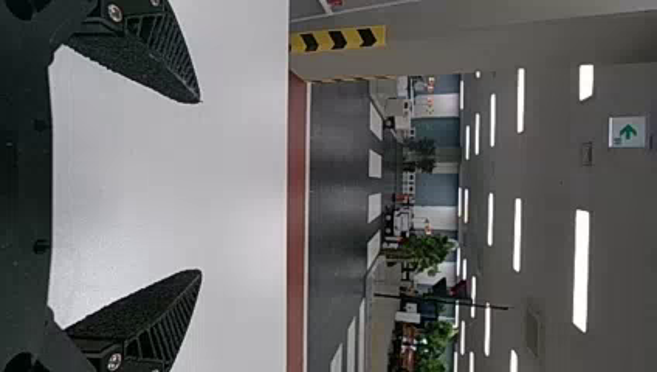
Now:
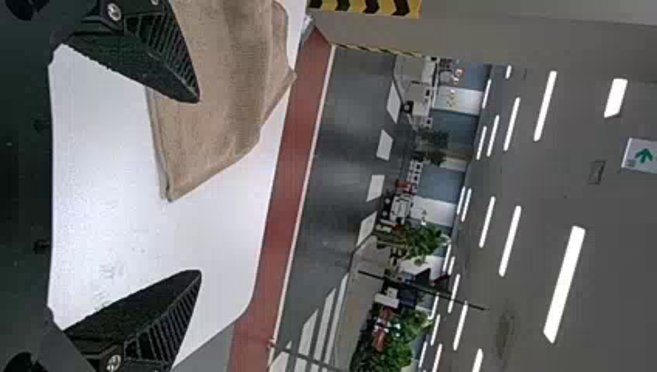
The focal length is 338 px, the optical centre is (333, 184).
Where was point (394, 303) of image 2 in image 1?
[415, 318]
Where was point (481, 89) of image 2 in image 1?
[456, 91]
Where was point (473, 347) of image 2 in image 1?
[505, 350]
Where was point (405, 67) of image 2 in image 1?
[379, 86]
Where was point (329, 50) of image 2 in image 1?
[305, 87]
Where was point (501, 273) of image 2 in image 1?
[516, 268]
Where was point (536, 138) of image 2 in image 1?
[520, 130]
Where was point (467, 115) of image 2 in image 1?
[448, 118]
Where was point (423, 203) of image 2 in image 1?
[424, 212]
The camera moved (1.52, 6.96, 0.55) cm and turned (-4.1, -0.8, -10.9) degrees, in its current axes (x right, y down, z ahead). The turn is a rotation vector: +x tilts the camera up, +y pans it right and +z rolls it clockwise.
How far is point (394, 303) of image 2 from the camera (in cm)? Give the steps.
In image 1: (415, 318)
Lens distortion: small
With the camera's turn undone = (415, 318) rotated by (4.1, 0.8, 10.9) degrees = (394, 304)
Parallax in y = 304 - 303 = 1 px, too small to triangulate
Depth by eye ≈ 1123.0 cm
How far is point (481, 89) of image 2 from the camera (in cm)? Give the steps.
In image 1: (456, 91)
Lens distortion: small
With the camera's turn undone = (456, 91) rotated by (4.1, 0.8, 10.9) degrees = (482, 90)
Parallax in x = 482 - 481 = 1 px, too small to triangulate
Depth by eye ≈ 1102.9 cm
